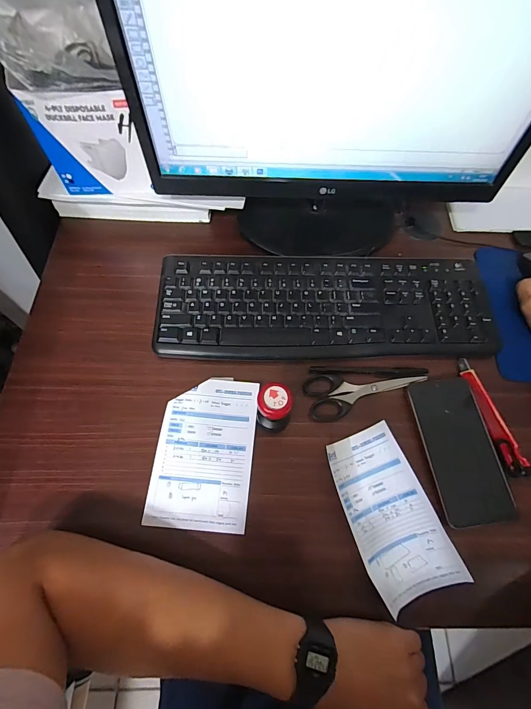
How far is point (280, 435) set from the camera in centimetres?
35.8

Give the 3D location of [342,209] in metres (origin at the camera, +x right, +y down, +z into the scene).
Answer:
(0.120, -0.223, 0.512)

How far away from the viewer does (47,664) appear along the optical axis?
206mm

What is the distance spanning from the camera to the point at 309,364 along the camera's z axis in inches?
15.74

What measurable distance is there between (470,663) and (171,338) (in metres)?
1.199

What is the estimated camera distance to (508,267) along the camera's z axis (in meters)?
0.483

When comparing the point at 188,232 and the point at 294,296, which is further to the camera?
the point at 188,232

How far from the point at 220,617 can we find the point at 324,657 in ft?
0.291

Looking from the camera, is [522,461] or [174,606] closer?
[174,606]

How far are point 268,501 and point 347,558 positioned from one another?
0.092 metres

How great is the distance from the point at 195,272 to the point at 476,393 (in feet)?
1.264

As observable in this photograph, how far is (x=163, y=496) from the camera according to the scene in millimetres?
333

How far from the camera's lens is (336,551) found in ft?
0.969

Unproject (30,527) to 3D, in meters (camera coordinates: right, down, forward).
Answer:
(-0.240, 0.178, 0.324)

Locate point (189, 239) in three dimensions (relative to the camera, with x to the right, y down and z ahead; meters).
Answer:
(-0.117, -0.175, 0.510)

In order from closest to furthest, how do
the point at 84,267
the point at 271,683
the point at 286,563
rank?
1. the point at 271,683
2. the point at 286,563
3. the point at 84,267

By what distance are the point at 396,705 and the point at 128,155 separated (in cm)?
61.7

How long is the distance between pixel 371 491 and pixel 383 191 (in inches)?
16.97

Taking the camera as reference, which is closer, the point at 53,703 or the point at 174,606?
the point at 53,703

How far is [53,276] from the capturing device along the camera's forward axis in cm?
46.3

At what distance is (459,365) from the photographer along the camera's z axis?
0.403 meters

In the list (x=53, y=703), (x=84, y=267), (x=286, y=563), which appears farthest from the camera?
(x=84, y=267)

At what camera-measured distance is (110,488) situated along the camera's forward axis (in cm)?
34.5
